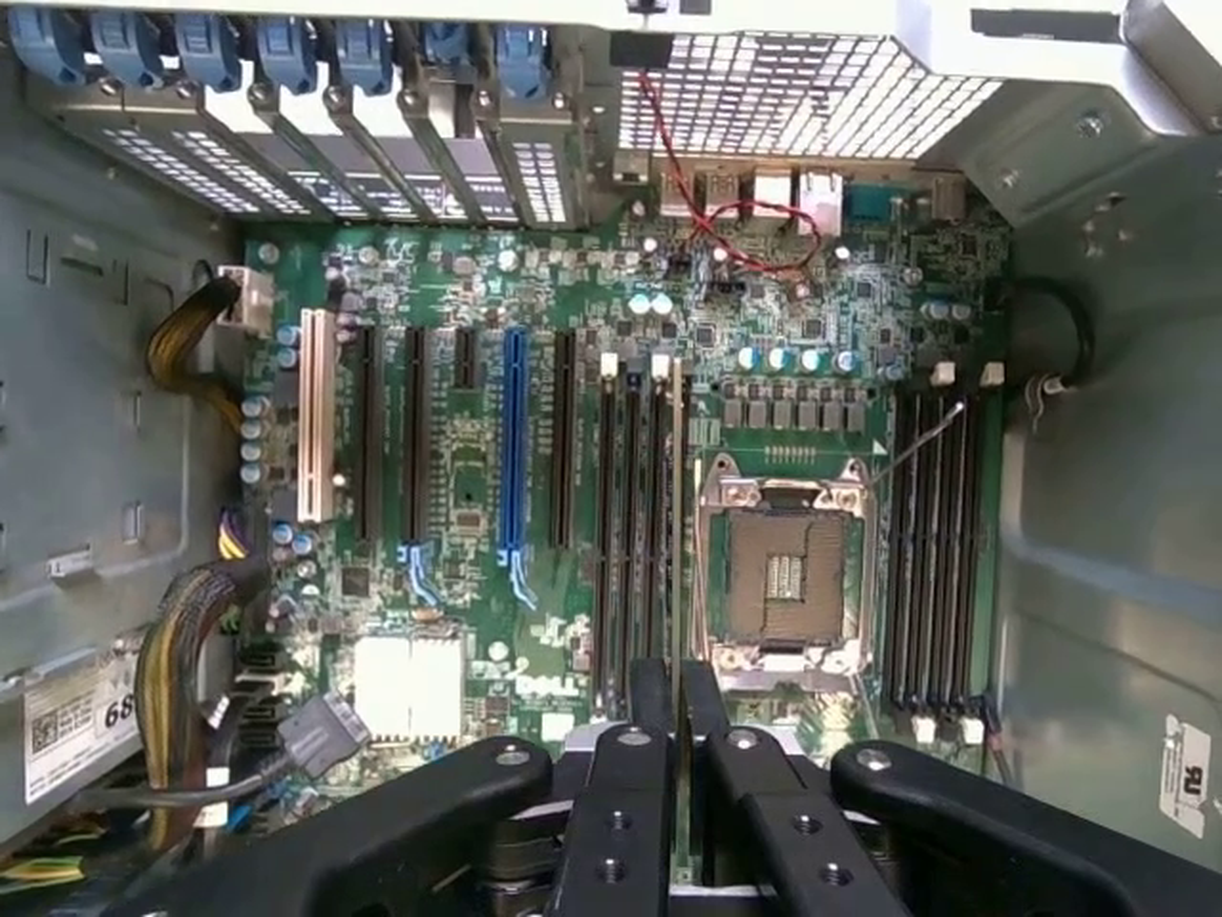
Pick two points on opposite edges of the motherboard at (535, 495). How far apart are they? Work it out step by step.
True size ≈ 31.2 cm
Edge pixels: (244, 511), (996, 471)
Size in pixels = √((996 - 244)² + (511 - 471)²) = 753 px
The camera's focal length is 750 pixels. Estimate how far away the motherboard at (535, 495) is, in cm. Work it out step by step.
Distance from the camera = focal length × true size / size in pixels = 750 × 31.2 / 753 = 31.1 cm
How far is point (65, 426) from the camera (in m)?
0.223
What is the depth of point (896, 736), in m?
0.319
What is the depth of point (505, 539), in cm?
30.7
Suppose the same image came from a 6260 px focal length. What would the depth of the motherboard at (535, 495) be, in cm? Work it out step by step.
Distance from the camera = focal length × true size / size in pixels = 6260 × 31.2 / 753 = 259.4 cm
